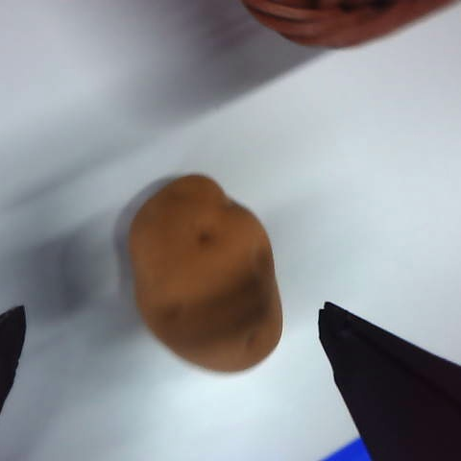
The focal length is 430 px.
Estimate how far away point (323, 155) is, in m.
0.258
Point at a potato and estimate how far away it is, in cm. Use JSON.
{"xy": [205, 272], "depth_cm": 18.8}
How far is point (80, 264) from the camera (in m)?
0.238
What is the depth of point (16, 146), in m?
0.244
